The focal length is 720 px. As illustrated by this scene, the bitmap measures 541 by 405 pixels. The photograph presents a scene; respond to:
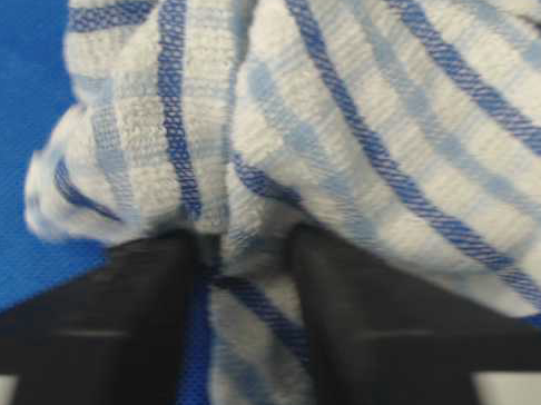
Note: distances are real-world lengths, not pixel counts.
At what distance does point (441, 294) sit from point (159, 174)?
53mm

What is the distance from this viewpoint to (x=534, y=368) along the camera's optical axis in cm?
8.1

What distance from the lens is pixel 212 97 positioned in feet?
0.414

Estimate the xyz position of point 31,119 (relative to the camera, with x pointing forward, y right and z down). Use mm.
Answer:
(173, -58, -20)

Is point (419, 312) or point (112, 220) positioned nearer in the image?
point (419, 312)

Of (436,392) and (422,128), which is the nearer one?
(436,392)

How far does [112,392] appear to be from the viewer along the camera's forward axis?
3.36 inches

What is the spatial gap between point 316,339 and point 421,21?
0.215ft

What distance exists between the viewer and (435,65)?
145mm

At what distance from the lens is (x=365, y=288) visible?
0.358 feet

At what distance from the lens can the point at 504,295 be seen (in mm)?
150

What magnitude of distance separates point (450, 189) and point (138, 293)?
0.068m

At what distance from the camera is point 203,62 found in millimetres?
126

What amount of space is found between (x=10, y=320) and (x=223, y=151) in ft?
0.170

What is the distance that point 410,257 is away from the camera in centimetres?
14.5

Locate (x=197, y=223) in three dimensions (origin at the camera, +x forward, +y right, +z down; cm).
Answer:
(13.4, -1.4, 0.4)

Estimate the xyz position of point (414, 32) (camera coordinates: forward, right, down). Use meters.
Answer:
(0.144, 0.028, -0.033)

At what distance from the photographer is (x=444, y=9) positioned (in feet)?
0.473

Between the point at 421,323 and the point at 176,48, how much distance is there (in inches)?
2.52

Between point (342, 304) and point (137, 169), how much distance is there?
0.145 feet

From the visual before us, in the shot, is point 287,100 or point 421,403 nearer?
point 421,403
